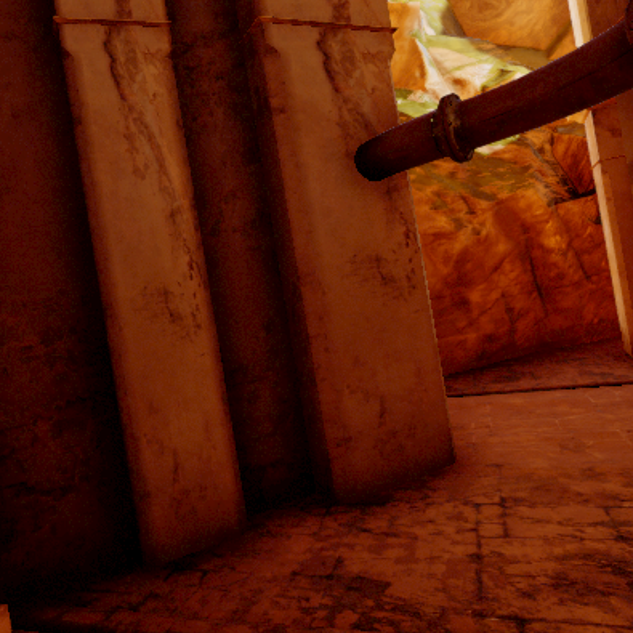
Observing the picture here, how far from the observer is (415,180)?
12681mm

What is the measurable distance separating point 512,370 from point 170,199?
8.93 meters

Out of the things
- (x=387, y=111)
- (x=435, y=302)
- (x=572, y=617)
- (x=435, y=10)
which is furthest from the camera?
(x=435, y=10)

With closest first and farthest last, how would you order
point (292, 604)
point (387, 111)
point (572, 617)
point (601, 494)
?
point (572, 617) → point (292, 604) → point (601, 494) → point (387, 111)

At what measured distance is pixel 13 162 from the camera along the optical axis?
5.03 m

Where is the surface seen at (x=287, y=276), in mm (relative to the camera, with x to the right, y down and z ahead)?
(-386, -519, 6337)

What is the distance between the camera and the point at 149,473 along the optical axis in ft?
17.6

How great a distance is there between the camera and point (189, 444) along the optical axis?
5553 millimetres

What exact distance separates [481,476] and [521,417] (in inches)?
93.5

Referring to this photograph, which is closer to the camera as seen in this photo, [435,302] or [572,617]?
[572,617]

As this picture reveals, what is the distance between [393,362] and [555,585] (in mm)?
2856

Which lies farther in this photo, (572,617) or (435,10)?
(435,10)

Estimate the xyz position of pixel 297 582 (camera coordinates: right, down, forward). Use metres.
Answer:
(-0.20, 2.37, 4.79)

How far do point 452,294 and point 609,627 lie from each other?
892 centimetres

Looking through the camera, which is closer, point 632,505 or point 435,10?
point 632,505

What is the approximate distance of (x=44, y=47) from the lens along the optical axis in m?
5.16

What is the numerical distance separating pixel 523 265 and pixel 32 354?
38.1 ft

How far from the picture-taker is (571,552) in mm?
4752

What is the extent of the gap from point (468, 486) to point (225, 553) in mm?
2883

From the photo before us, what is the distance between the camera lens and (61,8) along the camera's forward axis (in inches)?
195

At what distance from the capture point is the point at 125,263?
5.25m

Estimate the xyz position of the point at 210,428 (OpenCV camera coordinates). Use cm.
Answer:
(-119, 121, 565)

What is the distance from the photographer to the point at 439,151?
5.59 m
